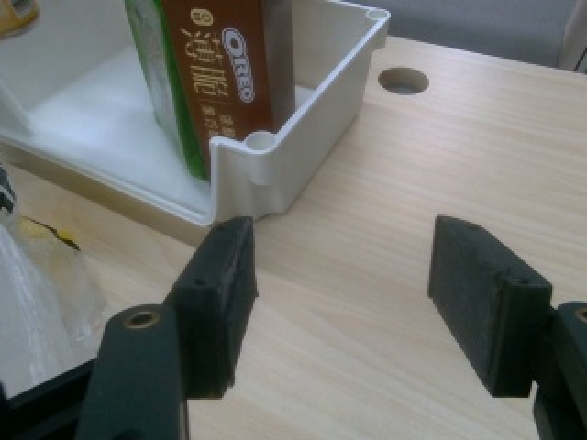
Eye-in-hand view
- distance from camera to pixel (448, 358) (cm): 21.7
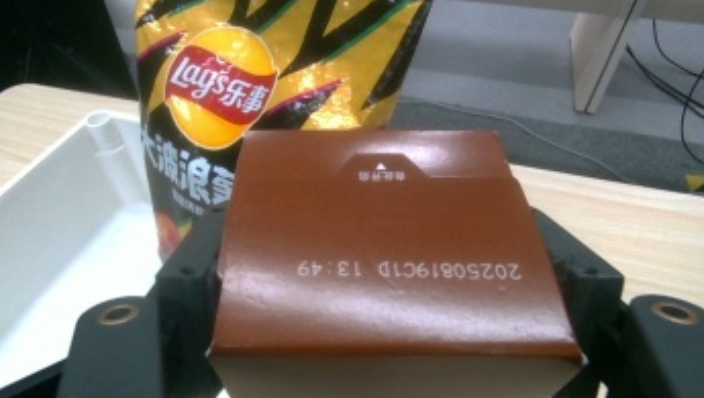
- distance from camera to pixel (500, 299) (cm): 7.0
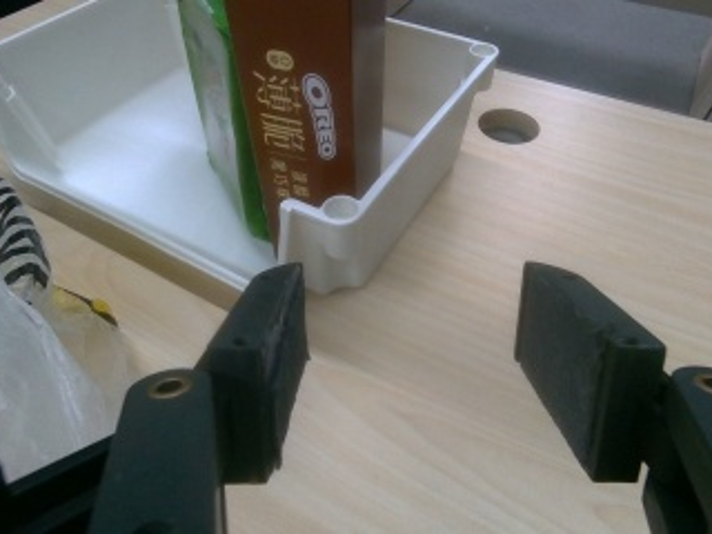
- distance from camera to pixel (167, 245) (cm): 28.2
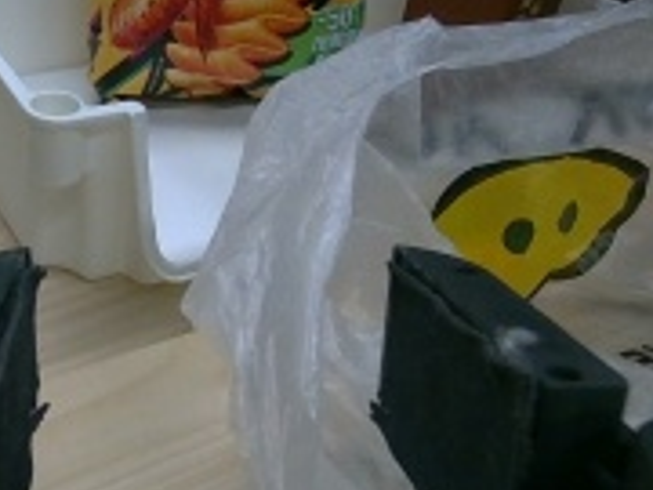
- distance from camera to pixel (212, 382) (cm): 26.4
